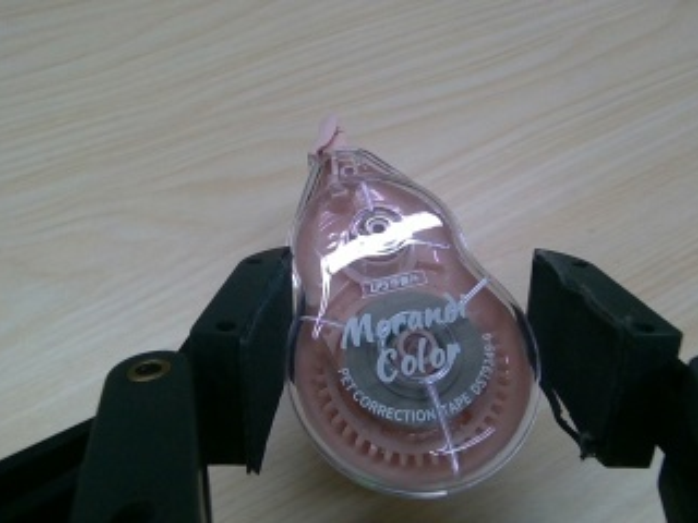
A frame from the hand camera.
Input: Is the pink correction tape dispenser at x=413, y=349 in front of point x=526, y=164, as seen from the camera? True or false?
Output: True.
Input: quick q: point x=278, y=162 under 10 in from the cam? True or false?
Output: True.
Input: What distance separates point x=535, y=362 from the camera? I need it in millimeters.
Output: ~85 mm.
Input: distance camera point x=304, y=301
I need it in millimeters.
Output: ~89 mm.
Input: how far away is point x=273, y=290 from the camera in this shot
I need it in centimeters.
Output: ~8.2 cm.
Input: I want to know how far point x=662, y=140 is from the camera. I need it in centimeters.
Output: ~18.4 cm.
